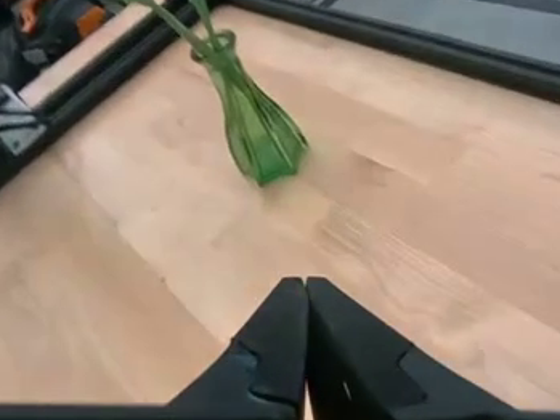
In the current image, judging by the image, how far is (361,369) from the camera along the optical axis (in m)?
0.07

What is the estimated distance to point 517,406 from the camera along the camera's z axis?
284 millimetres

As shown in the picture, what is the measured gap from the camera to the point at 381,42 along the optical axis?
50.2 cm

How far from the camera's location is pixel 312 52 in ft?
1.79

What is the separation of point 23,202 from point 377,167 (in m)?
0.39

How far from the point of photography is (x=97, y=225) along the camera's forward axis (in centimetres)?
49.7

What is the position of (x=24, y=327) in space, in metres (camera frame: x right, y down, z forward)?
(-0.224, 0.104, 0.447)

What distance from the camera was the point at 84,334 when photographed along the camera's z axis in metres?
0.42

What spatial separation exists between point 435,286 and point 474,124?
0.14 meters

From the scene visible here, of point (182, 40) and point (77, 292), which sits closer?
point (77, 292)

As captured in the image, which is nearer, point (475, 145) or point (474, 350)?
point (474, 350)

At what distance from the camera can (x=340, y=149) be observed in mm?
443

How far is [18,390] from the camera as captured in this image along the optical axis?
408 mm

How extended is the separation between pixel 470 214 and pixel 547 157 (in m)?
0.07

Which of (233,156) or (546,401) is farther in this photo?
(233,156)

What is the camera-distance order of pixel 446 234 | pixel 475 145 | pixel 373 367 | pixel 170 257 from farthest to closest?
1. pixel 170 257
2. pixel 475 145
3. pixel 446 234
4. pixel 373 367

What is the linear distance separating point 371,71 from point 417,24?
1.72 meters

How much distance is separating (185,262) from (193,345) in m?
0.08

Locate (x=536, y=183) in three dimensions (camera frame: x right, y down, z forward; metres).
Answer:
(0.175, -0.018, 0.361)

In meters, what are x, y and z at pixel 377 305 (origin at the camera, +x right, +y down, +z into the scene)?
(0.064, 0.063, 0.346)

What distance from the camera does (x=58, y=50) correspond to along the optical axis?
171.6cm

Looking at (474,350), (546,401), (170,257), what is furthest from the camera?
(170,257)

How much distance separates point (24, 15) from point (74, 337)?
1669mm
